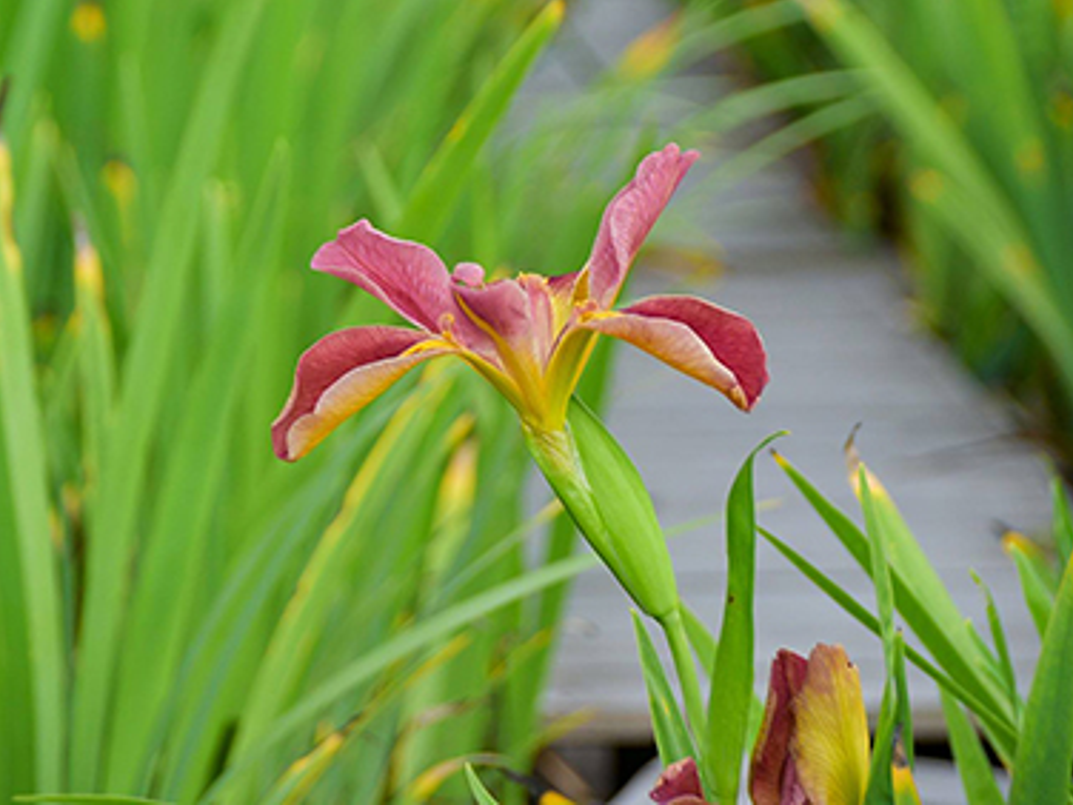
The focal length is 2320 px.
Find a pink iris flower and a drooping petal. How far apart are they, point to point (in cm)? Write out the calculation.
Pink iris flower: pixel (512, 323), depth ≈ 49.8 cm
Drooping petal: pixel (694, 341), depth ≈ 48.3 cm
Gap in the image plane ≈ 3.6 cm
Depth gap = 49.8 − 48.3 = 1.5 cm
Total distance = √(gap in the image plane² + depth gap²) = √(3.6² + 1.5²) = 3.9 cm
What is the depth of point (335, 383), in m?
0.498
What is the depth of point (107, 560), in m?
0.651
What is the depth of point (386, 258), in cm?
50.4
